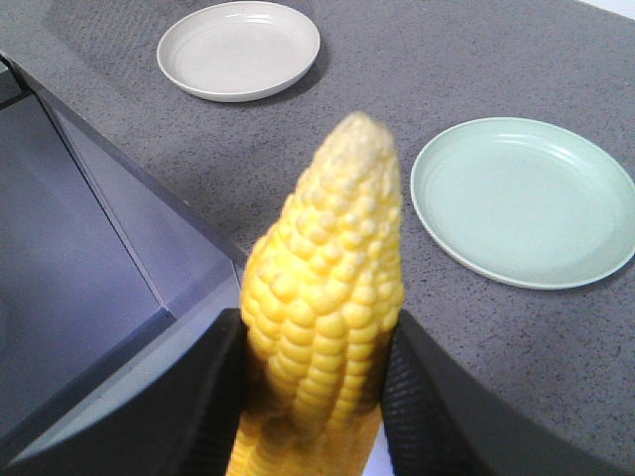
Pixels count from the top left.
Query: Give the depth of pixel (x=494, y=148) relative to the camera. In centimeters, please. A rough figure will do.
Result: ~52 centimetres
Query: quick check: pixel (x=431, y=59) or pixel (x=285, y=365) closer to cam?
Result: pixel (x=285, y=365)
Query: Checking: how far is pixel (x=285, y=365) from pixel (x=92, y=62) (centimeters)? A rough figure will do.
Result: ~68 centimetres
Query: From this vantage point, how far off is pixel (x=584, y=187) (centimeters)? A rough figure will do.
Result: ~49 centimetres
Query: In terms of distance from the camera, by what margin does pixel (x=92, y=62) exceed pixel (x=260, y=177) (centimeters)? A rough figure will do.
Result: ~15 centimetres
Query: How far is pixel (x=494, y=148) away from pixel (x=26, y=19) (centimeters)? A rough figure will do.
Result: ~69 centimetres
Query: I need to know: is pixel (x=26, y=19) over 40 centimetres from the camera? (Y/N)
Result: Y
